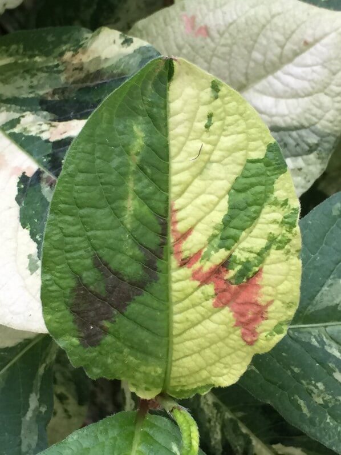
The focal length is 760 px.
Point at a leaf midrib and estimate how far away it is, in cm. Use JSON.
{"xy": [169, 261], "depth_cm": 20.5}
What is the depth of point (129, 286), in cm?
20.7
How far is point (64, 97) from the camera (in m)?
0.276
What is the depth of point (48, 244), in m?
0.199
